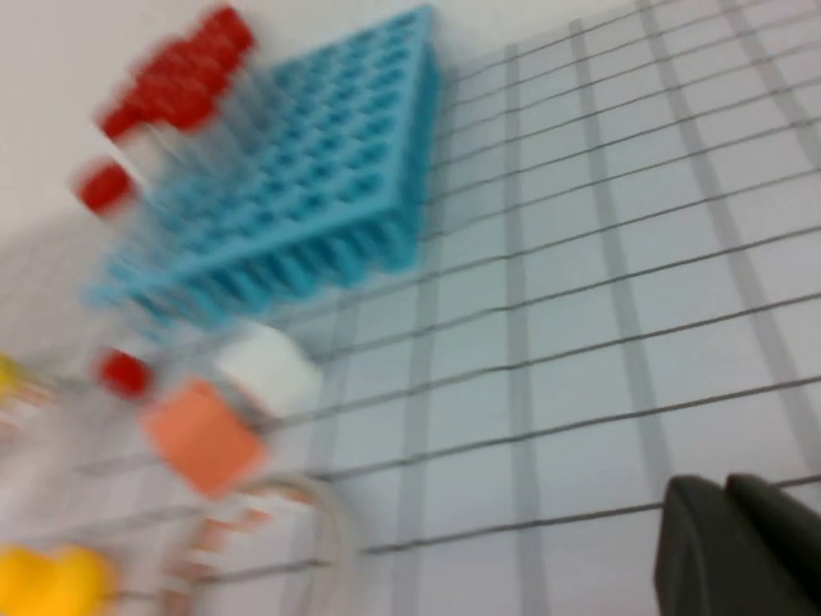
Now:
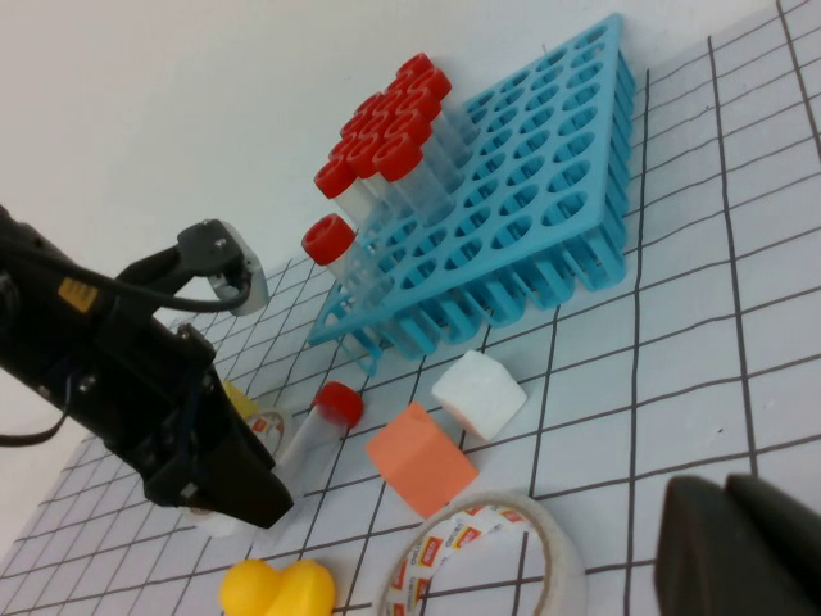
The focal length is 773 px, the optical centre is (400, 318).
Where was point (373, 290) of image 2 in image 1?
[159, 251]
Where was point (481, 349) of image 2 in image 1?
[272, 323]
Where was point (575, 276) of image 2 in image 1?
[368, 257]
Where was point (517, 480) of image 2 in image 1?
[305, 461]
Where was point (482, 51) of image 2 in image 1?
[292, 15]
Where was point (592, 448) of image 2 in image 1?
[377, 429]
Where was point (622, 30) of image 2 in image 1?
[433, 22]
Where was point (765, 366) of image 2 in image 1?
[537, 357]
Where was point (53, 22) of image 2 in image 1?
out of view
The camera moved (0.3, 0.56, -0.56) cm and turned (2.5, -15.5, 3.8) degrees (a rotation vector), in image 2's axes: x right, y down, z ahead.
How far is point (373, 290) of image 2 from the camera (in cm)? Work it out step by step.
Match in image 1: (159, 251)
Lens distortion: small
Without the rotation = (159, 251) rotated by (-2.5, 15.5, -3.8) degrees = (373, 296)
Disparity in y = 296 - 290 = 6 px, too small to triangulate
Depth by eye ≈ 47.7 cm
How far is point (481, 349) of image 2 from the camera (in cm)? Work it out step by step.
Match in image 1: (272, 323)
Lens distortion: small
Without the rotation = (272, 323) rotated by (-2.5, 15.5, -3.8) degrees = (484, 358)
Disparity in y = 358 - 349 = 9 px, too small to triangulate
Depth by eye ≈ 46.9 cm
